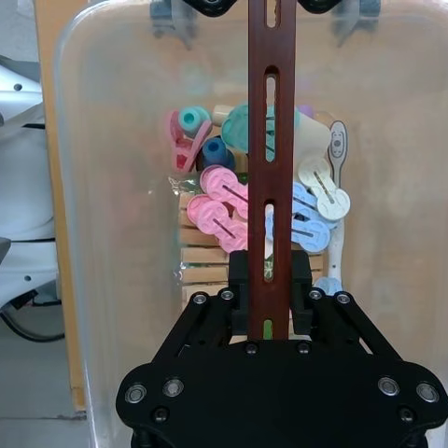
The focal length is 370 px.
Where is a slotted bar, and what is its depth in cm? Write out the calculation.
Pixel: (273, 46)
Edges: (249, 169), (292, 169)
Size in the image = 292 - 249 = 43 px
True size ≈ 1.8 cm
Distance from the camera = focal length × true size / size in the image = 370 × 1.8 / 43 = 15.5 cm
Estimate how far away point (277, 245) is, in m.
0.16
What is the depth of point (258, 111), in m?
0.15
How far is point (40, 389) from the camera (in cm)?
90.6
